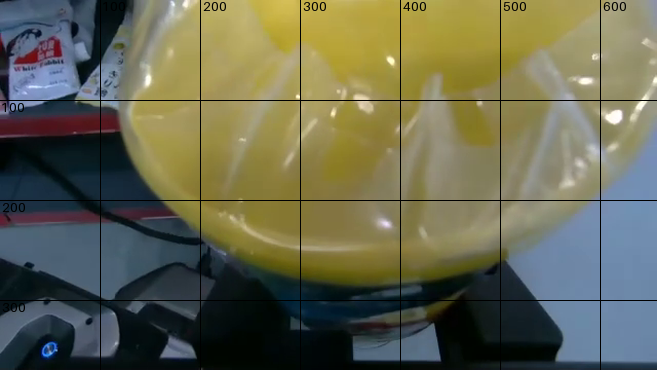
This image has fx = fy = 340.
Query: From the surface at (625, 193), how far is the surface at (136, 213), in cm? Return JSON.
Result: {"result_cm": 157.6}
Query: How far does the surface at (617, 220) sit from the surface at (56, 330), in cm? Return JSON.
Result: {"result_cm": 143.4}
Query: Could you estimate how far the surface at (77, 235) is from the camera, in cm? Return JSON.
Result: {"result_cm": 109.6}
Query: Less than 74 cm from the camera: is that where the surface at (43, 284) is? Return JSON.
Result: {"result": true}
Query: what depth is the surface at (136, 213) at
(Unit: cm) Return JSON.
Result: {"result_cm": 102.5}
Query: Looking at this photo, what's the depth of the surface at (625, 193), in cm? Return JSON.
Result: {"result_cm": 111.2}
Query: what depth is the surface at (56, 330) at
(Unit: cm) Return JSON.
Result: {"result_cm": 38.3}
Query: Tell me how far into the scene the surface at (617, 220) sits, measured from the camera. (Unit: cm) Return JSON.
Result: {"result_cm": 108.5}
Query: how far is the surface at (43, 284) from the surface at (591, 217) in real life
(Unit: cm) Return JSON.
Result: {"result_cm": 139.0}
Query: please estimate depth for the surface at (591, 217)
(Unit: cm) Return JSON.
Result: {"result_cm": 109.4}
